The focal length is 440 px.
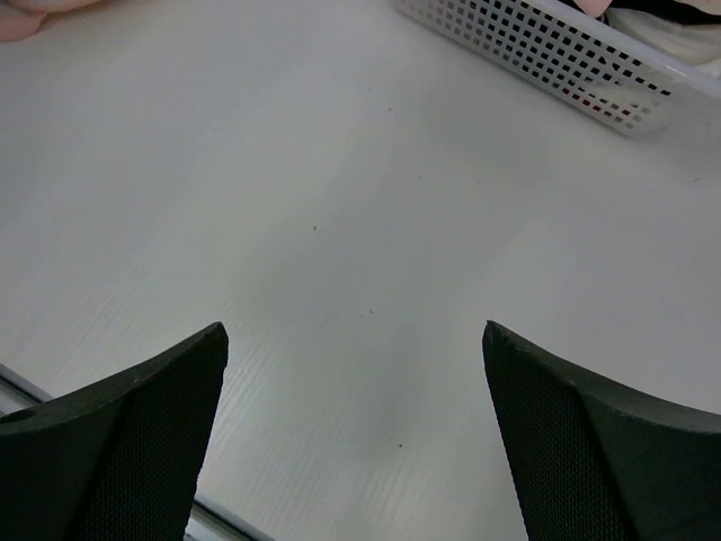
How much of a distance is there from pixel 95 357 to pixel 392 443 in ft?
0.737

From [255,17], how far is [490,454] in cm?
44.7

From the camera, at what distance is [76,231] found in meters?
0.352

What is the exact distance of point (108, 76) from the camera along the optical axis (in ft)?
1.328

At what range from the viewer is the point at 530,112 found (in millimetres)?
407

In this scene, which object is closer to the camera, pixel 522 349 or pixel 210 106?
pixel 522 349

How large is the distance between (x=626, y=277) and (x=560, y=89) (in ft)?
0.583

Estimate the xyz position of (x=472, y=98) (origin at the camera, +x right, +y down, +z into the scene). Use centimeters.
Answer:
(10.7, -16.2, 41.0)

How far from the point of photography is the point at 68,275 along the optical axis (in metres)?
0.340

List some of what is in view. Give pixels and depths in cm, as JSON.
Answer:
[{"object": "basket", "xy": [530, 51], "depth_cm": 37.6}]

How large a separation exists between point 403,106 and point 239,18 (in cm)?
19.1

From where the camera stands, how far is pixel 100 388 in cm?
9.3

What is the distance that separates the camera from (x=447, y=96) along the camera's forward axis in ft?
1.344

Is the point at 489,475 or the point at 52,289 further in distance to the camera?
the point at 52,289

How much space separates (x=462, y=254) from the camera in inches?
14.07

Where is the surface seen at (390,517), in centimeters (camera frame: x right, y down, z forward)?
(2.1, 16.5, 29.3)

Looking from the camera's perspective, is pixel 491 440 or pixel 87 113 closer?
pixel 491 440

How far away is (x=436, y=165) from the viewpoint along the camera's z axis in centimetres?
38.4
